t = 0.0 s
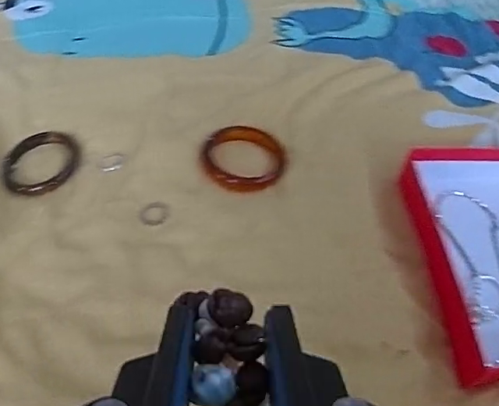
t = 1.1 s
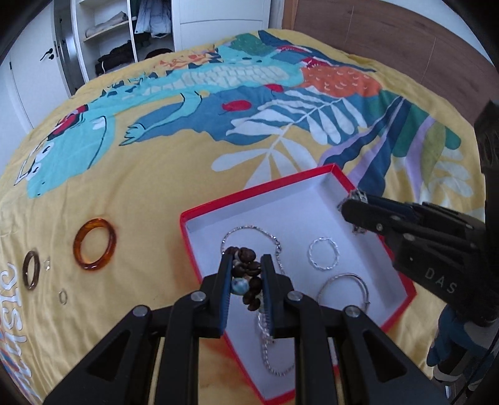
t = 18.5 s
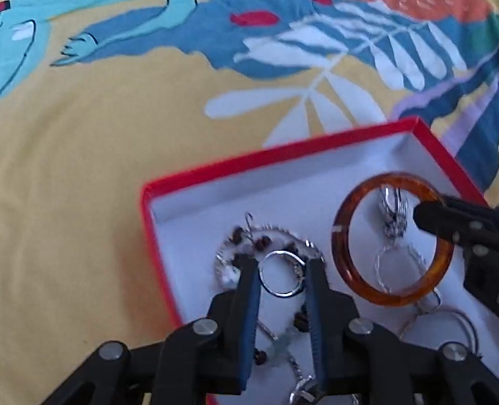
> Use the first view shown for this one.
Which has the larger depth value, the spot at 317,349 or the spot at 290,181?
the spot at 290,181
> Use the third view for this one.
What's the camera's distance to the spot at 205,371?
roughly 69 mm
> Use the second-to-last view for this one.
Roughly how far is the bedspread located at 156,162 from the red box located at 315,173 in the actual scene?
roughly 231 mm
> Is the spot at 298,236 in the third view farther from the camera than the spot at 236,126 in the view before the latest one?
no
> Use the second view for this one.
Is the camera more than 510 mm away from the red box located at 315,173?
no
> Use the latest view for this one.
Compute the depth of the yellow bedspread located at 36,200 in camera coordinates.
roughly 187 mm
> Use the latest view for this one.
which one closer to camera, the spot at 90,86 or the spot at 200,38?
the spot at 90,86
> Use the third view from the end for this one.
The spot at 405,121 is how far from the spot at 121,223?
roughly 303 mm
